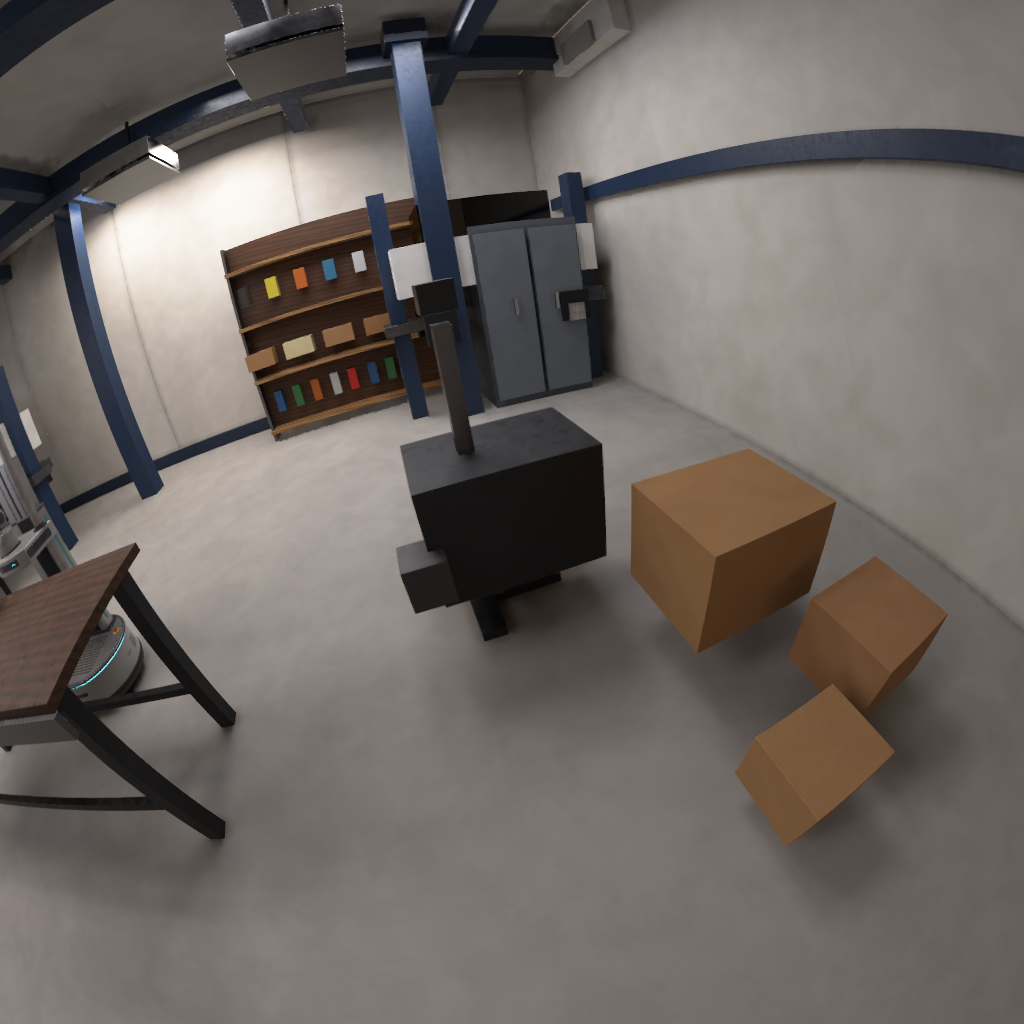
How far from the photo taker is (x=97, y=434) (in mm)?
4165

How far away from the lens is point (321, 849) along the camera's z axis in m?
1.027

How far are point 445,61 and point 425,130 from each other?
0.971m

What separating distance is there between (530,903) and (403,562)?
112.1cm

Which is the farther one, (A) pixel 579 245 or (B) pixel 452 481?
(A) pixel 579 245

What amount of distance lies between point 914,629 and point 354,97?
21.356ft

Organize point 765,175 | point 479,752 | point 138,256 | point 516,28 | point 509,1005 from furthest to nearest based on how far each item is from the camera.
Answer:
point 138,256 → point 516,28 → point 765,175 → point 479,752 → point 509,1005

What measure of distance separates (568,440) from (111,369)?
497.6 cm

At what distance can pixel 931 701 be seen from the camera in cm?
101.5

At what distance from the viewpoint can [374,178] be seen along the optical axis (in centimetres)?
401.6

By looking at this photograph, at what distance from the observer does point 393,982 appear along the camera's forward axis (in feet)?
2.192

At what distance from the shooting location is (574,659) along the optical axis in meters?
1.601

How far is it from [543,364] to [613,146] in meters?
2.233

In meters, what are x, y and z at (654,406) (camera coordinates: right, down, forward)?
(1.231, -0.912, 3.646)

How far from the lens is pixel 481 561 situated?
1.541 metres

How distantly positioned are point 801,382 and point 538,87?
14.961 ft

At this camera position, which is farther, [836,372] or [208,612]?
[208,612]

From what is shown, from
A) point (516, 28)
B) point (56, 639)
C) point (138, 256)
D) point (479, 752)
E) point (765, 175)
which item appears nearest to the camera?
point (56, 639)

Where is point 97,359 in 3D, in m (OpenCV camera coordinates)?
(-4.358, -1.603, 3.041)

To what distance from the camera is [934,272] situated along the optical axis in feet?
3.727

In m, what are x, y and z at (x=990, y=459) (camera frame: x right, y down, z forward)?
(2.137, -0.234, 1.149)

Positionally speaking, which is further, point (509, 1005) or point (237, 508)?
point (237, 508)

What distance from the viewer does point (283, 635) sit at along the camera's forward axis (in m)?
1.897
